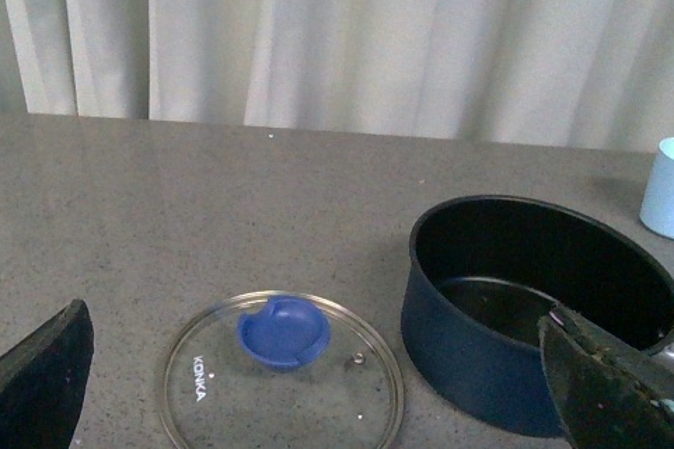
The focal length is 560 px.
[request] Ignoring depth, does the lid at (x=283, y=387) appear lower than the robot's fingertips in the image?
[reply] Yes.
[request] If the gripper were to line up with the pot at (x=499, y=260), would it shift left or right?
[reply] To grasp the pot, the jaws have to slide right.
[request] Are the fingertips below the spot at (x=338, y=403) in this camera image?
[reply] No.
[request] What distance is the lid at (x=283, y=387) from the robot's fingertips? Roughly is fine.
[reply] Distance from the claw tips to the lid at (x=283, y=387) is estimated at 30cm.
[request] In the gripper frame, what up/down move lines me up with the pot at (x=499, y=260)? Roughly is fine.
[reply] In the tool frame, the vertical correction needed to align with the pot at (x=499, y=260) is 20cm down.
